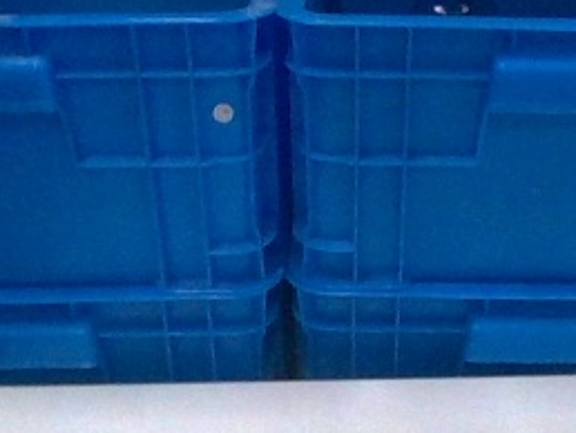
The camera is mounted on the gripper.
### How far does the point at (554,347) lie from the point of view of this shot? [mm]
514

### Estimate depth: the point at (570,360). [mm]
516

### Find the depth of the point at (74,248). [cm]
51.0

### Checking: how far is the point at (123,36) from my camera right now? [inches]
17.7

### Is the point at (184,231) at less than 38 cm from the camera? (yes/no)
No

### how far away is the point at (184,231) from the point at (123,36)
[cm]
11.0

